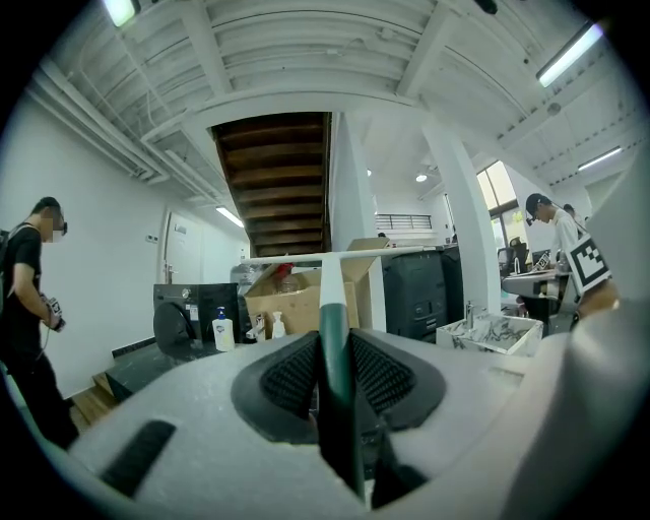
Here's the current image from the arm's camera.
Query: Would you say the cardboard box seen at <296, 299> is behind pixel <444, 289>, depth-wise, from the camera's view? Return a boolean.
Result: false
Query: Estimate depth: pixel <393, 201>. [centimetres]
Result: 599.1 centimetres
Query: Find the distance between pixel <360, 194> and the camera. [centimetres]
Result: 101.8 centimetres
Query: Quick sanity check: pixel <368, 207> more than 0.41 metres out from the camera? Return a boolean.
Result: true
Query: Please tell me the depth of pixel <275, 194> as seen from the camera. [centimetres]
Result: 187.5 centimetres
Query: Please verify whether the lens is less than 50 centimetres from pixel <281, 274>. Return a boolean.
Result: false
